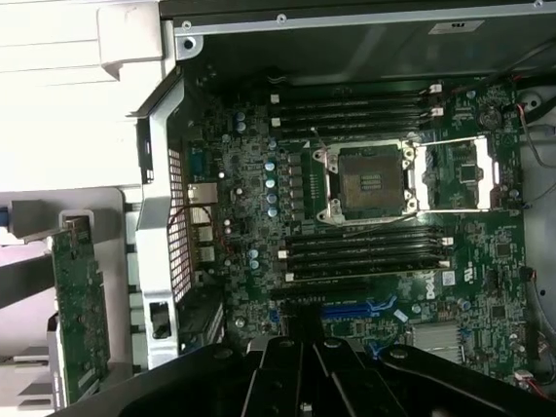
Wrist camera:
What is the distance between the point at 329,373 and the ribbed table at 47,91, measured point to point? 385 millimeters.
The ribbed table at 47,91 is how far from the camera? 361 millimeters.
Compare the depth of the point at 59,374 and the point at 188,79; which is closer to the camera? The point at 188,79.
For the point at 70,179 and the point at 329,373, how much farther from the camera is the first? 271 millimeters.
Depth reading at the point at 329,250? 347 millimeters.
The point at 204,217 — depth? 322 millimeters.
How far into the scene is the point at 156,308, counting from the camera? 202 millimeters.
